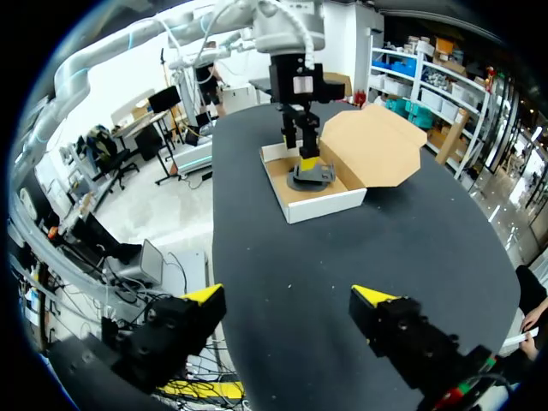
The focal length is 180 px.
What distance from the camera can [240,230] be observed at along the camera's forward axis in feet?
0.95

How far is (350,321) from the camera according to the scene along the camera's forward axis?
19.2 centimetres

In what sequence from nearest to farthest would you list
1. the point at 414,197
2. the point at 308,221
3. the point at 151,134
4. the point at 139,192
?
the point at 308,221
the point at 414,197
the point at 139,192
the point at 151,134

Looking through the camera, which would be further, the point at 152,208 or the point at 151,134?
the point at 151,134

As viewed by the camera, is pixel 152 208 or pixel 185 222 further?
pixel 152 208

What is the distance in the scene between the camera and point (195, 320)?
0.07 metres

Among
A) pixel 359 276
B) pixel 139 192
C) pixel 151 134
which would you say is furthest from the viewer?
pixel 151 134

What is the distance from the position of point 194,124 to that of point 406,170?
203.1 centimetres

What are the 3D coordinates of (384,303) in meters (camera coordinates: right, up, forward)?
(0.047, -0.040, 0.069)

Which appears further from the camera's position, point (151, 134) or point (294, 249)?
point (151, 134)

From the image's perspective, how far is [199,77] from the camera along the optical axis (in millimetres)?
1147

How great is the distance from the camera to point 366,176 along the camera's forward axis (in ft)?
0.95

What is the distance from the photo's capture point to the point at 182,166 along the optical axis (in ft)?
5.12

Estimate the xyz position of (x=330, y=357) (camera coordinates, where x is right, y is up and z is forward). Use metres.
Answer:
(0.053, -0.166, 0.165)

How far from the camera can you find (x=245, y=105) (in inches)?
95.93

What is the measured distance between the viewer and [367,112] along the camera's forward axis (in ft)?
1.12

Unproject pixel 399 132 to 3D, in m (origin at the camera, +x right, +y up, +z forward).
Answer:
(0.227, 0.176, 0.277)

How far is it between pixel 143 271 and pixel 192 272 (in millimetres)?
305

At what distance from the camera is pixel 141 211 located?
4.736ft

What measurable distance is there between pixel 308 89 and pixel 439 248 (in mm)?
351

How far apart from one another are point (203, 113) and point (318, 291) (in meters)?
2.17

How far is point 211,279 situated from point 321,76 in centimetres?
108.2

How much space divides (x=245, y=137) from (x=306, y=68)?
14.88 inches
